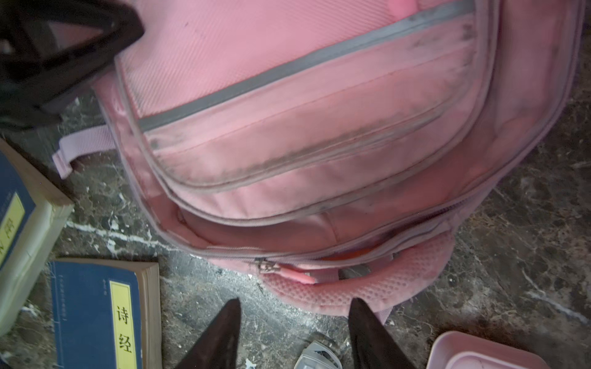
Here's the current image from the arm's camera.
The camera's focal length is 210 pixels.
**Lateral avoidance of the blue book near column 105, row 294: which direction should the gripper move?**
Right.

**Judging by the image, which way, down or up, should the ribbed pink webbing strap near column 93, row 140 go to reach the blue book near column 105, row 294?**
Down.

**In this view, is the ribbed pink webbing strap near column 93, row 140 located to the left of the fingertips? Write 1 for yes and 0 for no.**
1

